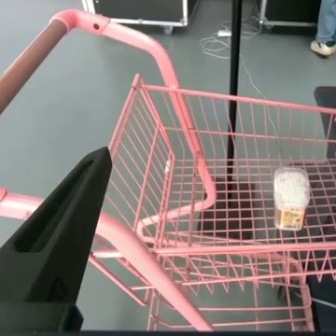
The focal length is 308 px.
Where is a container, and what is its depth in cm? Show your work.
Location: (290, 190)
Endpoints: (291, 167), (291, 230)
Size in the image = 230 - 167 = 63 px
Real size ≈ 11.3 cm
Depth = focal length × real size / size in the image = 308 × 11.3 / 63 = 55.2 cm
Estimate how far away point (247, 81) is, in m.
1.944
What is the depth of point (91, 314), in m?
1.021
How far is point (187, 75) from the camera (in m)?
2.028
